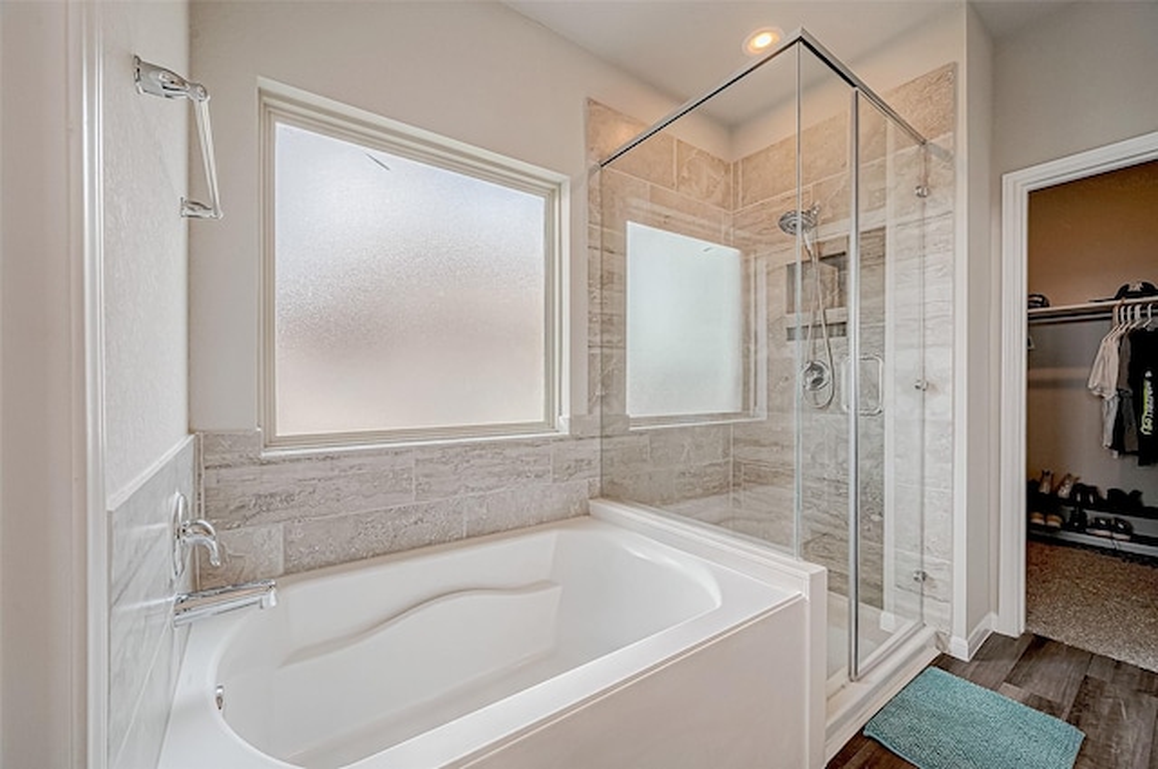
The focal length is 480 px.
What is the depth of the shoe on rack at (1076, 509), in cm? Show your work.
Opposite edges: (1080, 483), (1076, 529)
Actual size ≈ 33.5 cm
Apparent size = √((1080 − 1076)² + (529 − 483)²) = 46 px
Depth = focal length × actual size / apparent size = 480 × 33.5 / 46 = 349.6 cm
